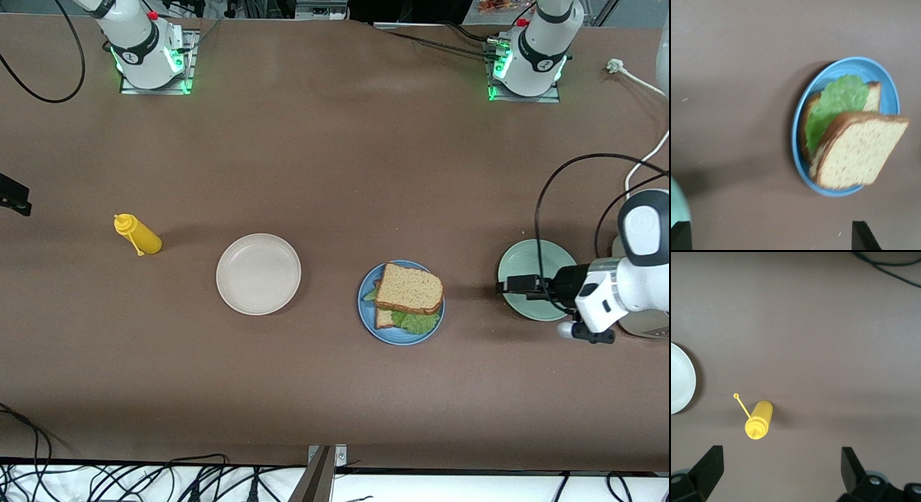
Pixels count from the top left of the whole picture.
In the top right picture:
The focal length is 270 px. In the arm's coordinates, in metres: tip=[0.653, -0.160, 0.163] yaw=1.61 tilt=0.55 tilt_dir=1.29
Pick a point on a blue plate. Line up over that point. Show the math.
Blue plate: at (853, 63)
Spot straight below the gripper: (704, 147)
Error right in the picture ≈ 0.213 m
Error up in the picture ≈ 0.086 m
Picture right, in the arm's axes = (cos(yaw), sin(yaw)) = (cos(1.61), sin(1.61)) = (-0.039, 0.999)
Picture up, in the arm's axes = (-sin(yaw), cos(yaw)) = (-0.999, -0.039)
Move = error right × picture right + error up × picture up = 0.213 × (-0.039, 0.999) + 0.086 × (-0.999, -0.039) = (-0.094, 0.209) m
New position = tip + move = (0.653, -0.160) + (-0.094, 0.209) = (0.559, 0.049) m
Length of the move = √((-0.094)² + 0.209²) = 0.229 m
Already lined up (within 0.02 m)? 0.229 ≥ 0.02, so no
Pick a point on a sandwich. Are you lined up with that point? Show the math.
Sandwich: at (857, 151)
Spot straight below the gripper: (704, 147)
Error right in the picture ≈ 0.175 m
Error up in the picture ≈ -0.021 m
Picture right, in the arm's axes = (cos(yaw), sin(yaw)) = (cos(1.61), sin(1.61)) = (-0.039, 0.999)
Picture up, in the arm's axes = (-sin(yaw), cos(yaw)) = (-0.999, -0.039)
Move = error right × picture right + error up × picture up = 0.175 × (-0.039, 0.999) + (-0.021) × (-0.999, -0.039) = (0.014, 0.176) m
New position = tip + move = (0.653, -0.160) + (0.014, 0.176) = (0.667, 0.016) m
Length of the move = √(0.014² + 0.176²) = 0.177 m
Lined up (within 0.02 m)? 0.177 ≥ 0.02, so no
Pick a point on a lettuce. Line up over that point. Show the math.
Lettuce: at (835, 102)
Spot straight below the gripper: (704, 147)
Error right in the picture ≈ 0.165 m
Error up in the picture ≈ 0.039 m
Picture right, in the arm's axes = (cos(yaw), sin(yaw)) = (cos(1.61), sin(1.61)) = (-0.039, 0.999)
Picture up, in the arm's axes = (-sin(yaw), cos(yaw)) = (-0.999, -0.039)
Move = error right × picture right + error up × picture up = 0.165 × (-0.039, 0.999) + 0.039 × (-0.999, -0.039) = (-0.045, 0.163) m
New position = tip + move = (0.653, -0.160) + (-0.045, 0.163) = (0.608, 0.003) m
Length of the move = √((-0.045)² + 0.163²) = 0.169 m
Already lined up (within 0.02 m)? 0.169 ≥ 0.02, so no
